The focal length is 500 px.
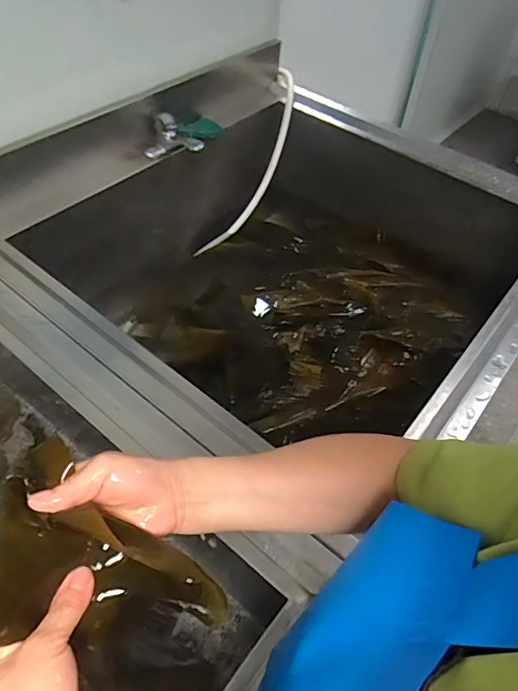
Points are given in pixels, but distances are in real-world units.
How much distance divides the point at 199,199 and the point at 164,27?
39.7cm

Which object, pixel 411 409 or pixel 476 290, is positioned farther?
pixel 476 290

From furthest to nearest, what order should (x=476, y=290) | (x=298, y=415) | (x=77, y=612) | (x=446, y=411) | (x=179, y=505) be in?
(x=476, y=290) > (x=298, y=415) > (x=446, y=411) > (x=179, y=505) > (x=77, y=612)

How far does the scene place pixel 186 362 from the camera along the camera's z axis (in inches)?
46.28

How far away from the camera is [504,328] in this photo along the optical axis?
33.64 inches

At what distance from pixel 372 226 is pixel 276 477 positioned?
1075mm

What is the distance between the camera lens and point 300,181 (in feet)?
4.60

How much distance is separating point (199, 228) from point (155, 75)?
1.272 feet

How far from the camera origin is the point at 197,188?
129.0cm

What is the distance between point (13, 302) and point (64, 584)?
58.7 centimetres

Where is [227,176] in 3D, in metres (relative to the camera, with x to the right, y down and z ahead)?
(-0.083, -0.444, 1.313)

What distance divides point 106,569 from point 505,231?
1137 millimetres

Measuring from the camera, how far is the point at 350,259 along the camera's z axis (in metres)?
1.37

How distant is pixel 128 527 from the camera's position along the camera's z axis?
362 mm

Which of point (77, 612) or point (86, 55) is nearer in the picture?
point (77, 612)

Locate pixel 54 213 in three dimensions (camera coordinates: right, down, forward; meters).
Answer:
(-0.424, -0.274, 1.040)

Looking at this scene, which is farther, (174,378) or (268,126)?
(268,126)

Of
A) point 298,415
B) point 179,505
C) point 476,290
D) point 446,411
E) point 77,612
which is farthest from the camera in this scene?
point 476,290

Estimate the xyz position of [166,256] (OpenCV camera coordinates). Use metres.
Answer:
(-0.257, -0.246, 1.386)

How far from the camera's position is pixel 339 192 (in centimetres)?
134.9

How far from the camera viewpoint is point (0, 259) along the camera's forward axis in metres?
0.88

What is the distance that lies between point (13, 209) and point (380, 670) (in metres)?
1.00

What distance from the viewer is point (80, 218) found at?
116.7 cm
